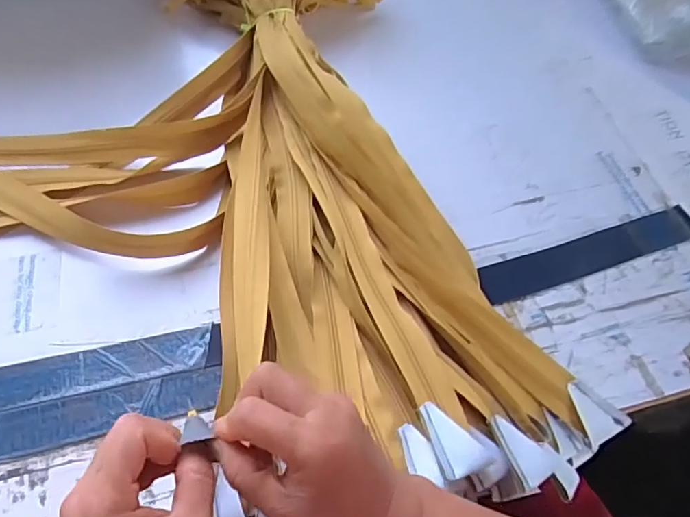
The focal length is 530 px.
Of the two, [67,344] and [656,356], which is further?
[656,356]

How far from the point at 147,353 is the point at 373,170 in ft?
0.873

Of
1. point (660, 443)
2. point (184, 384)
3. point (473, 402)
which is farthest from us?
point (660, 443)

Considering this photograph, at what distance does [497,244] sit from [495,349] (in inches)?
5.06

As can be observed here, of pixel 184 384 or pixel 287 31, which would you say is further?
pixel 287 31

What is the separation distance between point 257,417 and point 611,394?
34.3 centimetres

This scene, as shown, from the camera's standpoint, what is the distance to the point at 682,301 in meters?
0.537

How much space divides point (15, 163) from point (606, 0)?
0.734m

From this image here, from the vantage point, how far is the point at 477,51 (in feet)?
2.249

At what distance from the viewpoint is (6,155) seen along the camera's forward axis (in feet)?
1.603

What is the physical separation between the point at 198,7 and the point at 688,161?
584 mm

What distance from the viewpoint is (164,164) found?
1.694ft

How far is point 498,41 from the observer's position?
0.697m

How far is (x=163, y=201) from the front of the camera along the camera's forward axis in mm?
501

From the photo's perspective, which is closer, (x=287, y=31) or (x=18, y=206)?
(x=18, y=206)

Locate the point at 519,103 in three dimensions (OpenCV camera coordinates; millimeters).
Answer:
(195, -178, 630)

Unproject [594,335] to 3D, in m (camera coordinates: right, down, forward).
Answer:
(0.222, 0.069, 0.506)

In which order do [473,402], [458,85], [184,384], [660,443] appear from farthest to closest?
[660,443]
[458,85]
[184,384]
[473,402]

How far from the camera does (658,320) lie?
0.522 metres

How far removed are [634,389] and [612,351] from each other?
0.035m

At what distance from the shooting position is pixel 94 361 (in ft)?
1.406

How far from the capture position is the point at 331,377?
0.399 metres

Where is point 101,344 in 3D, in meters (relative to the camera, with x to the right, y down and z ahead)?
(-0.213, 0.075, 0.437)
